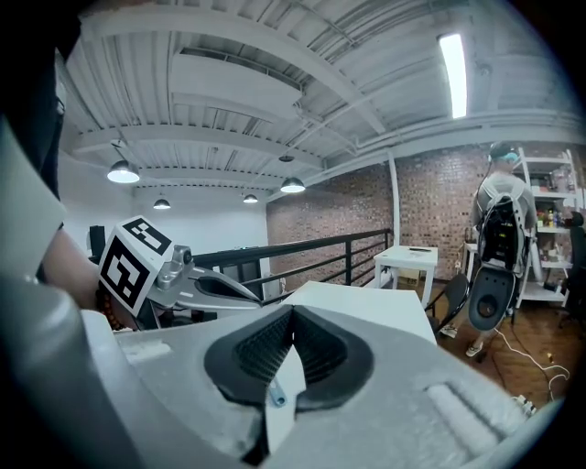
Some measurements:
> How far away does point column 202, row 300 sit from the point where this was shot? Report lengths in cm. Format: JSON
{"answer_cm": 13.0}
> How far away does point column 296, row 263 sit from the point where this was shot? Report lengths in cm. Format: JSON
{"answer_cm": 469.4}
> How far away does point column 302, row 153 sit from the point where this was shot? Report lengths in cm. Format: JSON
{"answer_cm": 297.6}
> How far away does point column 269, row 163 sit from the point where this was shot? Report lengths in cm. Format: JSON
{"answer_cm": 317.2}
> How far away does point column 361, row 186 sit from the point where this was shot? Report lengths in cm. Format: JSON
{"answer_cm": 280.1}
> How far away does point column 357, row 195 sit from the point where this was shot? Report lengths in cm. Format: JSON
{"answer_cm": 288.8}
